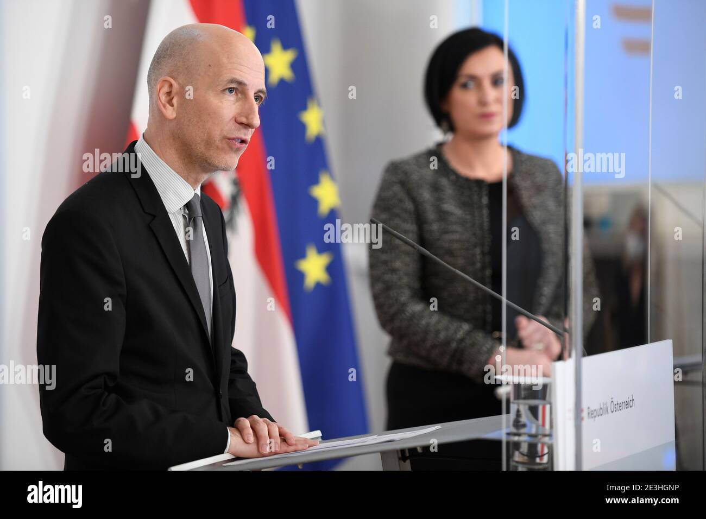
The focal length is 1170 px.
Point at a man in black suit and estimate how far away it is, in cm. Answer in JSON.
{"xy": [157, 278], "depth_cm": 165.0}
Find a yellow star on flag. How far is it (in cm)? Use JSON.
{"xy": [279, 63], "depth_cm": 306.5}
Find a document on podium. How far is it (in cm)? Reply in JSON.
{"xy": [343, 444], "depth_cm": 156.6}
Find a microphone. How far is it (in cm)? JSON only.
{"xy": [468, 279], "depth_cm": 166.7}
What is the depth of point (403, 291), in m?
2.533
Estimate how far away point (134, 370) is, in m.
1.639
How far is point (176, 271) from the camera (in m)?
1.671
